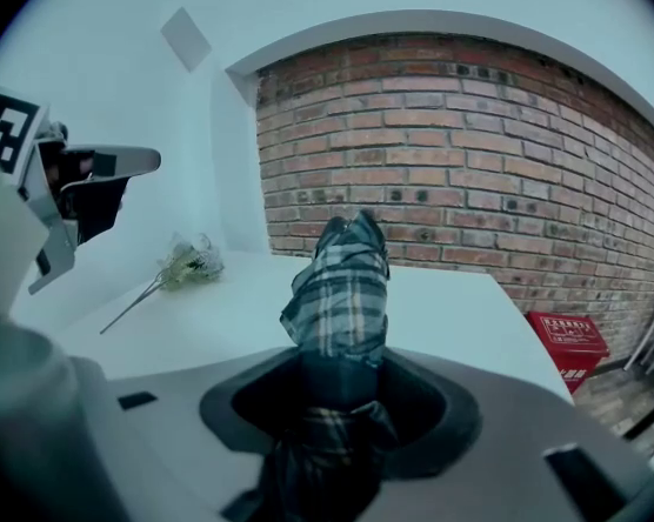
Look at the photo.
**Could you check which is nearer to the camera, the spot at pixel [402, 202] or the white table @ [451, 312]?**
white table @ [451, 312]

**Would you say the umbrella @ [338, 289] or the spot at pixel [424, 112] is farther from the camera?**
spot at pixel [424, 112]

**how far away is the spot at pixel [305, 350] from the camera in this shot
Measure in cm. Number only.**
9.0

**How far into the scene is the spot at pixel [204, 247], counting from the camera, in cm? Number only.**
33.1

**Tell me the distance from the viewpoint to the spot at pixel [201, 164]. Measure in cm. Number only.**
49.0

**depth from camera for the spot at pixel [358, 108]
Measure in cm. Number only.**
44.9

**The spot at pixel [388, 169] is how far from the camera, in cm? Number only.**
48.8

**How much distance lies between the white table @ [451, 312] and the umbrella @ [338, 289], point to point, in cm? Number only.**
22.9

